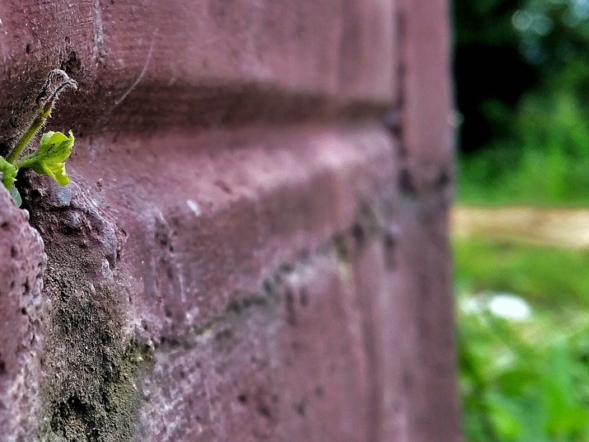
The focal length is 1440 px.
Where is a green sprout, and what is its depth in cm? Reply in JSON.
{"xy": [47, 145], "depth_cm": 24.8}
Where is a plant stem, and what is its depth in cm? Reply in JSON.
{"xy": [42, 114], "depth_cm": 25.0}
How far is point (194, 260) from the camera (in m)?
0.293
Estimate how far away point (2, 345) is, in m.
0.228
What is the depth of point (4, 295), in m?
0.228
